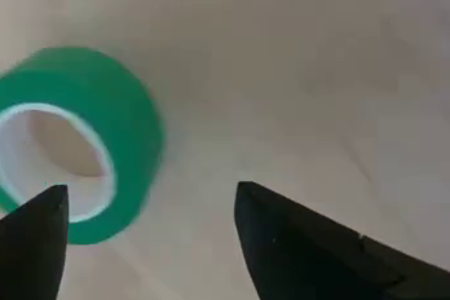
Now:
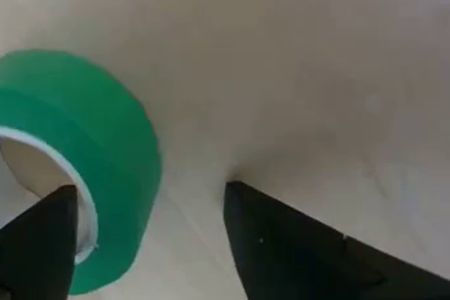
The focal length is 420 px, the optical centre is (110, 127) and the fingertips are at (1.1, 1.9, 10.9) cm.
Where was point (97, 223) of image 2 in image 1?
[115, 182]
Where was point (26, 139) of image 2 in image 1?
[59, 113]
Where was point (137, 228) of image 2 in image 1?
[144, 185]
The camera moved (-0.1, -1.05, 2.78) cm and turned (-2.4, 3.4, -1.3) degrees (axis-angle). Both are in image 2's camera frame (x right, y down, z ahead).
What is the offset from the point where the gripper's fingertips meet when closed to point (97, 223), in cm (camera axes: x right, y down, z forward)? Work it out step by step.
Same point in image 1: (115, 182)
Lens distortion: small
Corrected for the turn = (115, 182) rotated by (2.4, -3.4, 1.3) degrees = (89, 164)
Parallax in y = 164 - 223 = -59 px
Pixels from centre = 164 - 127 = 37 px
Depth = (focal length · move down - pixels from centre · move ahead) / parallax = (420 · (-1.05) - 37 · 2.78) / (-59) = (-441 - 102.86) / (-59) = -543.86 / (-59) = 9.2 cm
Right of the camera = (x - centre x) · depth / focal length = (97 - 110) · 9.2 / 420 = -0.3 cm
Down from the camera = (y - centre y) · depth / focal length = (223 - 127) · 9.2 / 420 = 2.1 cm
From the fingertips = (right, down, depth) - fingertips = (-0.3, 2.1, 9.2) - (1.1, 1.9, 10.9) = (-1.4, 0.2, -1.7) cm
Is that point where the fingertips would close? yes
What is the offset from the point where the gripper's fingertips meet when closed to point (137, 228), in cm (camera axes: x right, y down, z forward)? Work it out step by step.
Same point in image 1: (144, 185)
Lens distortion: small
Corrected for the turn = (144, 185) rotated by (2.4, -3.4, 1.3) degrees = (118, 167)
Parallax in y = 167 - 228 = -61 px
Pixels from centre = 167 - 127 = 40 px
Depth = (focal length · move down - pixels from centre · move ahead) / parallax = (420 · (-1.05) - 40 · 2.78) / (-61) = (-441 - 111.2) / (-61) = -552.2 / (-61) = 9.1 cm
Right of the camera = (x - centre x) · depth / focal length = (137 - 110) · 9.1 / 420 = 0.6 cm
Down from the camera = (y - centre y) · depth / focal length = (228 - 127) · 9.1 / 420 = 2.2 cm
From the fingertips = (right, down, depth) - fingertips = (0.6, 2.2, 9.1) - (1.1, 1.9, 10.9) = (-0.5, 0.3, -1.8) cm
Is that point where the fingertips would close? yes
